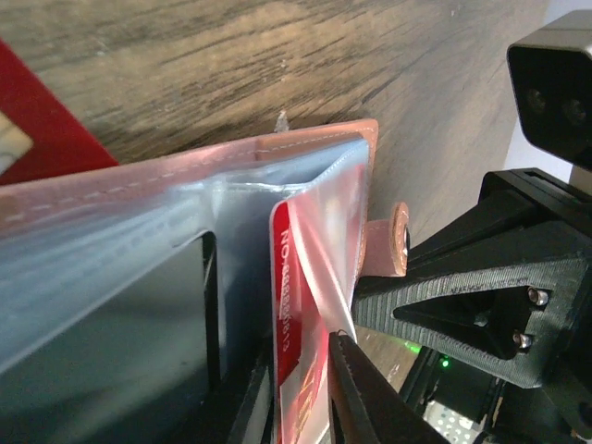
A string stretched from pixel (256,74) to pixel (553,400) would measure sixteen centimetres.
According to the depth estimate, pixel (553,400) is fourteen centimetres from the camera.
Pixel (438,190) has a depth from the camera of twenty-three centimetres.
